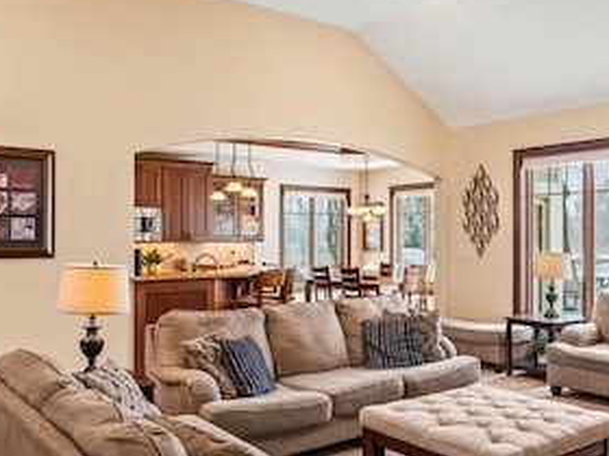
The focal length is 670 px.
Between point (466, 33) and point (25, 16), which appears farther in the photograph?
point (466, 33)

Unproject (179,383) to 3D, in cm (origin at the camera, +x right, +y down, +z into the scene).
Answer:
(-70, 90, 388)

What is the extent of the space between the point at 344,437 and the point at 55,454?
8.77 ft

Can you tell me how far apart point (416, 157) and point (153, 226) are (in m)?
4.42

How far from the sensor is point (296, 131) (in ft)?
21.2

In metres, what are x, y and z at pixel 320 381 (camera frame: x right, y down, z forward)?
(0.12, 1.00, 4.33)

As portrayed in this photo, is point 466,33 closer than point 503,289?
Yes

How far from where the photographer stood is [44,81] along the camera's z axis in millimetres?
5202

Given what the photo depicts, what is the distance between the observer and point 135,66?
559 centimetres

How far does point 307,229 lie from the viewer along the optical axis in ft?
40.0

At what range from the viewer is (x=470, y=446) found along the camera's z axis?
2.91 m

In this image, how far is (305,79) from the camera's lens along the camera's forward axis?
6.54 m

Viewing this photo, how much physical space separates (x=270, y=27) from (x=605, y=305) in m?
4.01

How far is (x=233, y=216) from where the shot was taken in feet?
36.5

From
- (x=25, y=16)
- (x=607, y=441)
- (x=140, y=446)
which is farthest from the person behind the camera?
(x=25, y=16)

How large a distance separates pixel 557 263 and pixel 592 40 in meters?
2.02

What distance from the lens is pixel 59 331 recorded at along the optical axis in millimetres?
5233

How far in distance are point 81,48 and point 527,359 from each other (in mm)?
5000

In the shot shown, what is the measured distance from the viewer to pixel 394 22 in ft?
21.3

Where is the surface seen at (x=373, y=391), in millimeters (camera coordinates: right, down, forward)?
(450, 1056, 4249)

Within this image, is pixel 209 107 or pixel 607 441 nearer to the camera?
pixel 607 441

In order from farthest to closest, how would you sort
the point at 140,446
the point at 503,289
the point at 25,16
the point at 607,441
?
1. the point at 503,289
2. the point at 25,16
3. the point at 607,441
4. the point at 140,446

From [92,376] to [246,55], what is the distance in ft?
13.5
